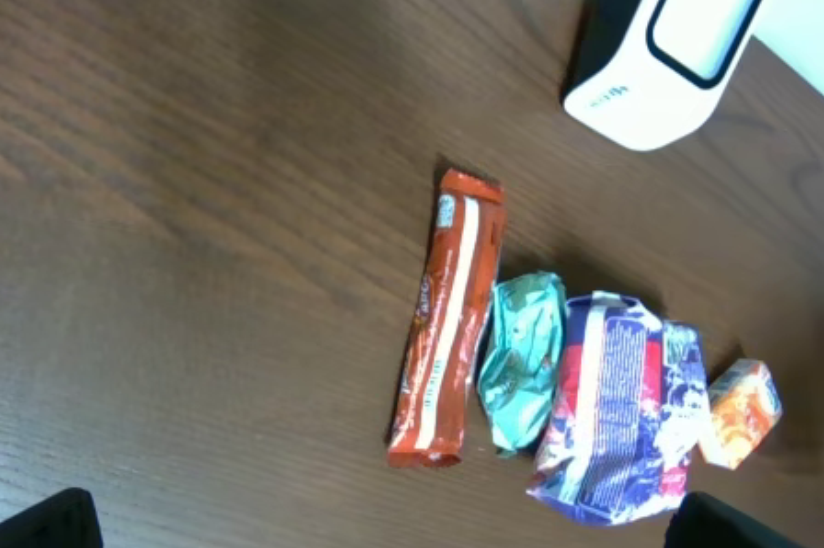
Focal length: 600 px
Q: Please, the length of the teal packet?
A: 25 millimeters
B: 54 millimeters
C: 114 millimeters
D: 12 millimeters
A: C
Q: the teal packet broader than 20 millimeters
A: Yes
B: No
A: A
